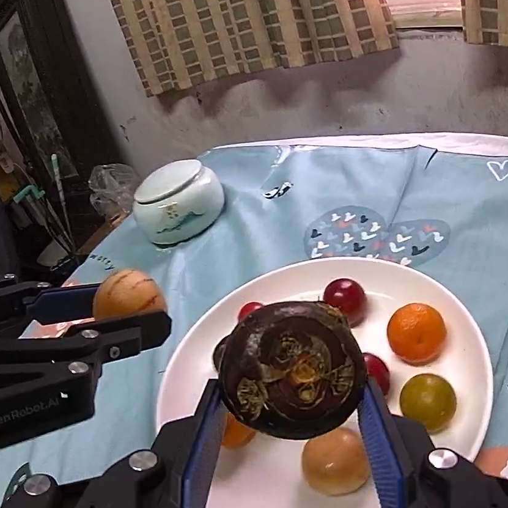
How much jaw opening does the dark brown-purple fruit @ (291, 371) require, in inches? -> 1.7 inches
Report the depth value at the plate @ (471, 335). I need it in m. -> 0.252 meters
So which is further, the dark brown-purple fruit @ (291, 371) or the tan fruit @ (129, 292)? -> the tan fruit
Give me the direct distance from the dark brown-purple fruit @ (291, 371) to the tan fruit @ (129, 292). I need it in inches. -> 3.9 inches
